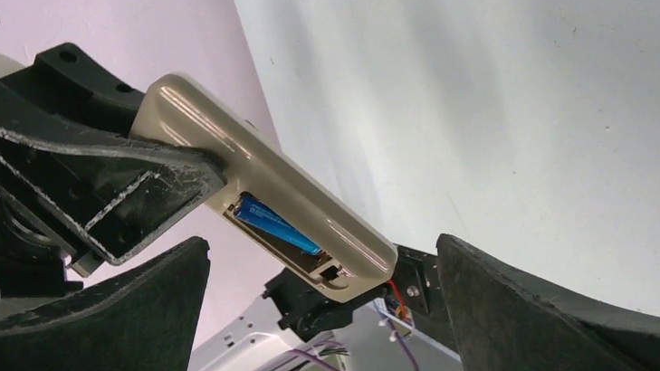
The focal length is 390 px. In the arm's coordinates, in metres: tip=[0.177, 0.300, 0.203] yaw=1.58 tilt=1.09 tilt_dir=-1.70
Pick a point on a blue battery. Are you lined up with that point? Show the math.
Blue battery: pixel (253, 212)
Where the gripper would land if lowered vertically: (624, 120)
Gap right in the picture ≈ -0.032 m
Gap up in the picture ≈ -0.004 m
Picture right, in the arm's axes = (cos(yaw), sin(yaw)) = (cos(1.58), sin(1.58)) = (-0.009, 1.000)
Picture up, in the arm's axes = (-sin(yaw), cos(yaw)) = (-1.000, -0.009)
Move = gap right × picture right + gap up × picture up = -0.032 × (-0.009, 1.000) + (-0.004) × (-1.000, -0.009) = (0.004, -0.032) m
New position = tip + move = (0.177, 0.300) + (0.004, -0.032) = (0.181, 0.268) m
Length of the move = √(0.004² + (-0.032)²) = 0.032 m
Lined up (within 0.02 m)? 0.032 ≥ 0.02, so no
